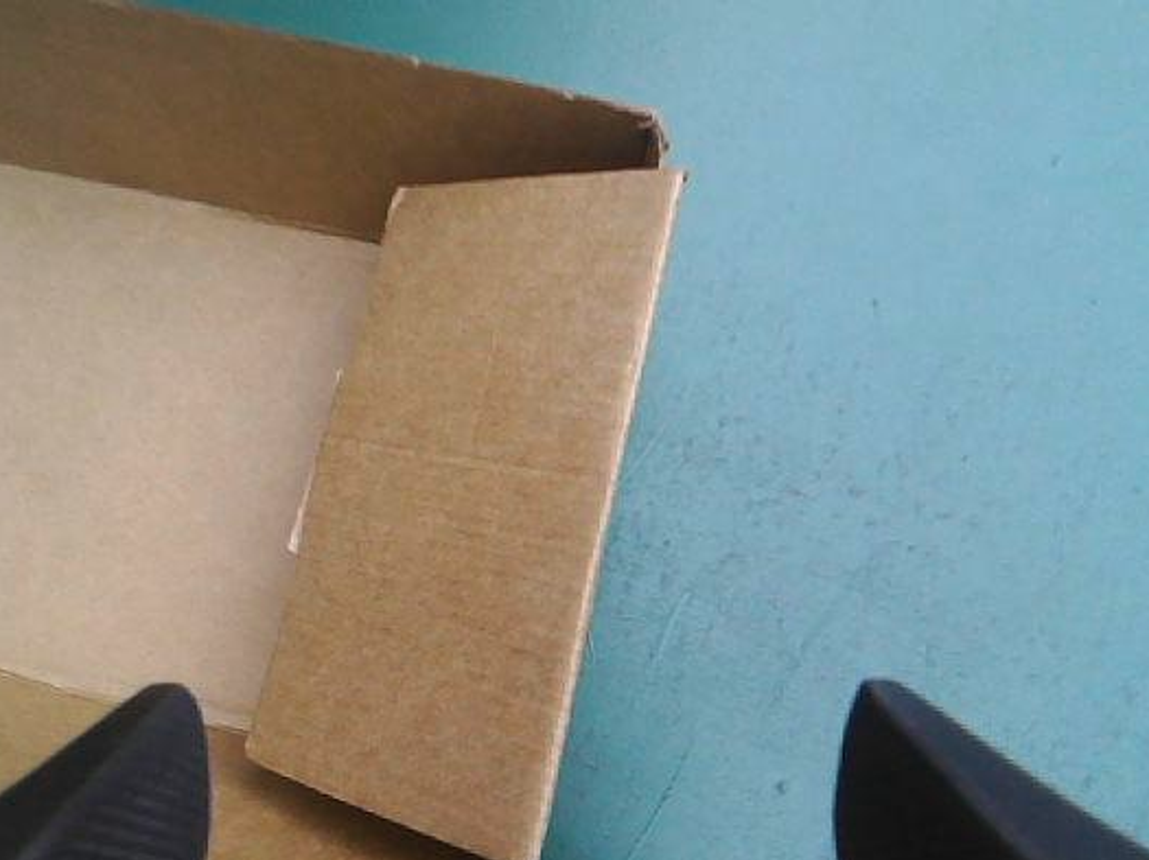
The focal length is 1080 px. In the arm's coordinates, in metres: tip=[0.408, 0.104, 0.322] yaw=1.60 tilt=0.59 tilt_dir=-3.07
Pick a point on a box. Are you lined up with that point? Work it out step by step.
Box: at (226, 366)
Where the gripper would land: (518, 740)
Offset right in the image: about -0.106 m
Offset up in the image: about 0.126 m
Image right, in the arm's axes = (cos(yaw), sin(yaw)) = (cos(1.60), sin(1.60)) = (-0.029, 1.000)
Image up, in the arm's axes = (-sin(yaw), cos(yaw)) = (-1.000, -0.029)
Move = offset right * image right + offset up * image up = -0.106 * (-0.029, 1.000) + 0.126 * (-1.000, -0.029) = (-0.123, -0.110) m
New position = tip + move = (0.408, 0.104) + (-0.123, -0.110) = (0.285, -0.006) m
Distance to move = sqrt((-0.123)^2 + (-0.110)^2) = 0.165 m
Lined up (within 0.02 m)? 0.165 >= 0.02, so no
